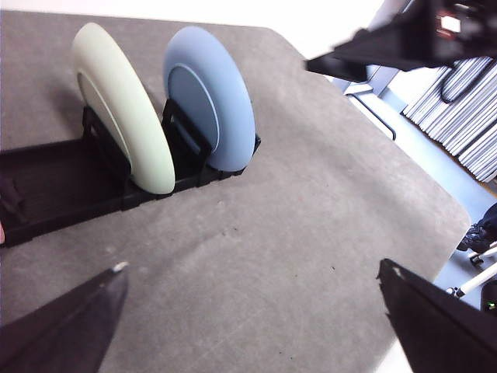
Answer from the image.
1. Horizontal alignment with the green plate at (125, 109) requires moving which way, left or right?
Easy: left.
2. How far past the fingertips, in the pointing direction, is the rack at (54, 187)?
About 28.8 centimetres along the axis.
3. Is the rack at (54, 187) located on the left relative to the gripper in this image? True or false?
True
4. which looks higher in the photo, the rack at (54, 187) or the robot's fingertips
In the photo, the rack at (54, 187) appears higher than the robot's fingertips.
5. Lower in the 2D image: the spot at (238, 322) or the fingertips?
In the 2D image, the spot at (238, 322) appears lower than the fingertips.
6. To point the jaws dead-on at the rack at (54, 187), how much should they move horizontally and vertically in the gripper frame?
Move the gripper 23.7 centimetres left and 7.7 centimetres down.
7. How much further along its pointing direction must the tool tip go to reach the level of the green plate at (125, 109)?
The green plate at (125, 109): 22.3 centimetres.
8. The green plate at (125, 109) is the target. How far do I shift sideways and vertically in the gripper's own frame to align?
Shift 11.9 centimetres left and 2.4 centimetres up.
